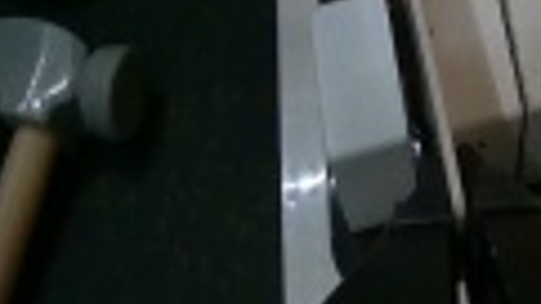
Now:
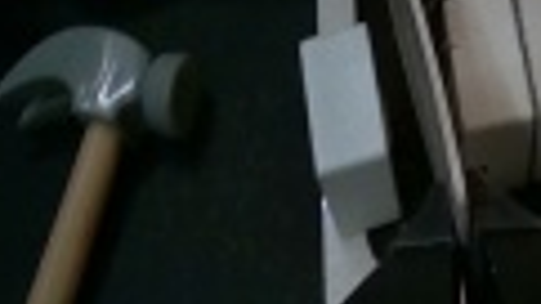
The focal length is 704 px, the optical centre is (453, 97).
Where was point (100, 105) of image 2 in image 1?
[30, 105]
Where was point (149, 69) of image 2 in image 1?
[87, 64]
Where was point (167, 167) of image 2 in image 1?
[109, 174]
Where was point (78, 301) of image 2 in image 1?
out of view
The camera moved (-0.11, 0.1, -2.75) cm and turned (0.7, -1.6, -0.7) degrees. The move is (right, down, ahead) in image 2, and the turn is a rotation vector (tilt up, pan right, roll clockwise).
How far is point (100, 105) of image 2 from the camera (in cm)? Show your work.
Match in image 1: (30, 105)
Lens distortion: small
Without the rotation = (30, 105) rotated by (-0.7, 1.6, 0.7) degrees = (56, 108)
Shift in x = 56 - 100 = -44 px
Pixels from centre = 56 - 453 = -397 px
Depth = (focal length · move right - pixels from centre · move ahead) / shift = (704 · (-0.11) - (-397) · (-2.75)) / (-44) = (-77.44 - 1091.75) / (-44) = -1169.19 / (-44) = 26.6 cm
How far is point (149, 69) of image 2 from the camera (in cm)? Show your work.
Match in image 1: (87, 64)
Lens distortion: small, but non-square pixels can throw off triangulation
Estimated depth ≈ 26.2 cm
